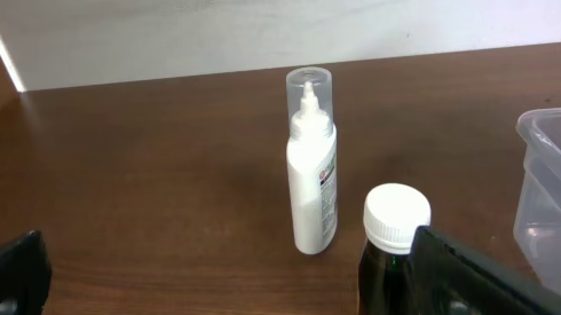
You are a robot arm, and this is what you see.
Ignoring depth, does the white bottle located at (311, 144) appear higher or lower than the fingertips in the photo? higher
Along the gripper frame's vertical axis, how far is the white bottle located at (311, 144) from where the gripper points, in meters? down 0.053 m
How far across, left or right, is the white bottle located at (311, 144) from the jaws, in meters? right 0.053 m
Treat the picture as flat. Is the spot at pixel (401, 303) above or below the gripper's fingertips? below
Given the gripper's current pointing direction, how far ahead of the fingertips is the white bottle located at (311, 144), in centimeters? 14.2 cm
